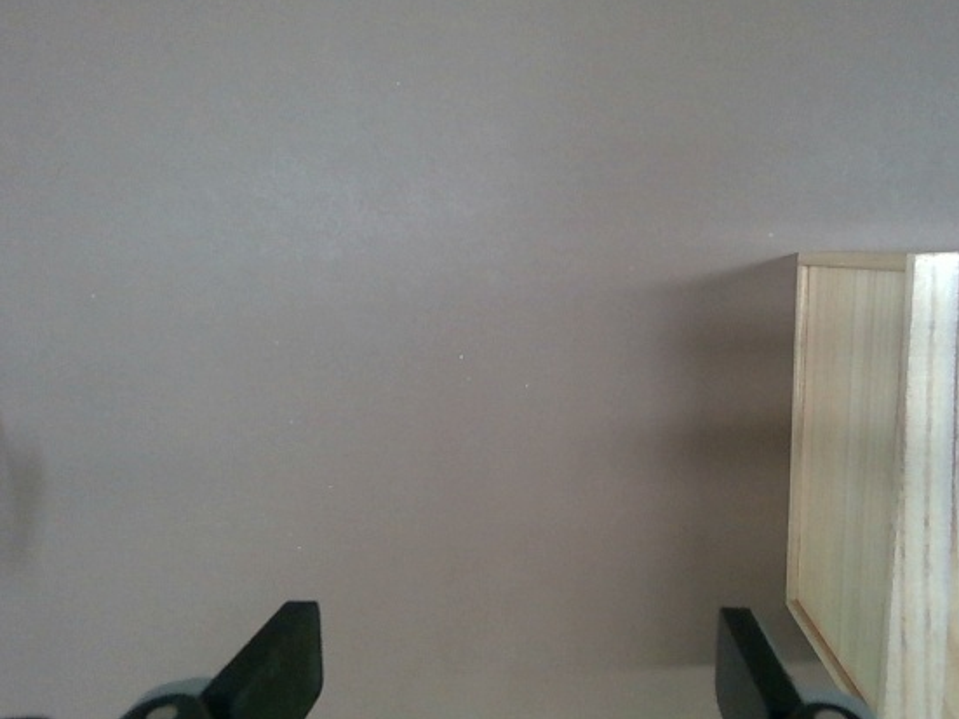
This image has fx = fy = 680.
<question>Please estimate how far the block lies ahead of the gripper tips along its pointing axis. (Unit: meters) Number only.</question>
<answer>0.264</answer>
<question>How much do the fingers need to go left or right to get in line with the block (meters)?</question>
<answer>right 0.260</answer>
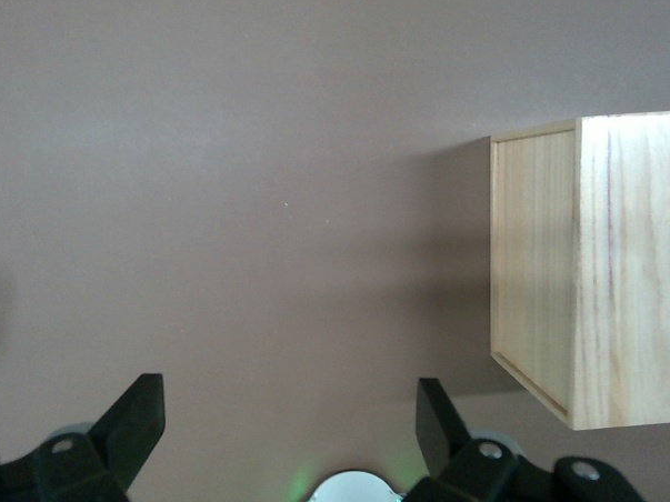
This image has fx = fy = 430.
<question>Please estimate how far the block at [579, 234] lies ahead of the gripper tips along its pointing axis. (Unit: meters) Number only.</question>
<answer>0.288</answer>
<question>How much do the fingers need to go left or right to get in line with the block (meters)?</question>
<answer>right 0.283</answer>
